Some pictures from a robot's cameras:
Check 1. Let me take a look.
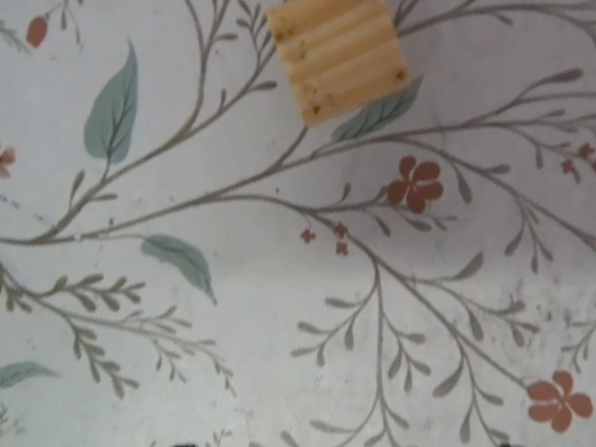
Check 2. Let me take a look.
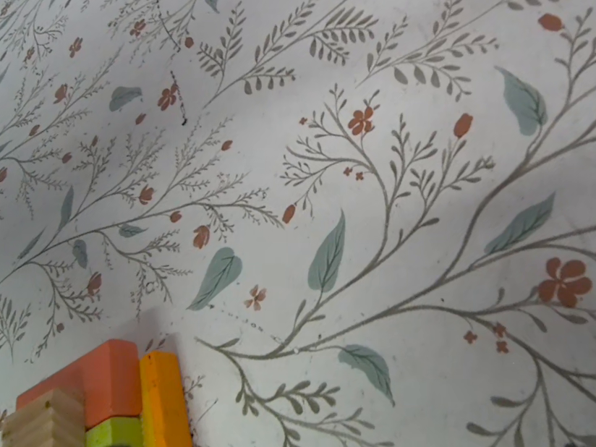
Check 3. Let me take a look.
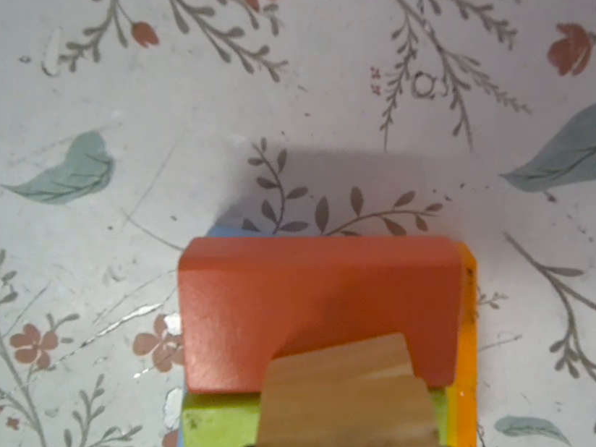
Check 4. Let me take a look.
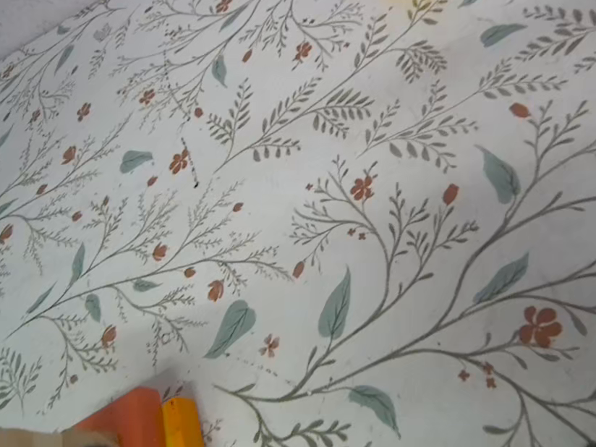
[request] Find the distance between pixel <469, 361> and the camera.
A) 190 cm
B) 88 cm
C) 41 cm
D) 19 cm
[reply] D)
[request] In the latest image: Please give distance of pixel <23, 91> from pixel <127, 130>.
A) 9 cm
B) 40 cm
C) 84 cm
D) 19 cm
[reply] D)
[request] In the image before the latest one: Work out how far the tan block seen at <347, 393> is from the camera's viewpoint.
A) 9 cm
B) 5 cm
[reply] A)
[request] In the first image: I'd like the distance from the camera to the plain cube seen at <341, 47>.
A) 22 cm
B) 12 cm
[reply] B)
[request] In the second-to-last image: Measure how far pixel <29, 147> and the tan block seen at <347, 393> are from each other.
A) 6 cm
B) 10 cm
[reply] B)
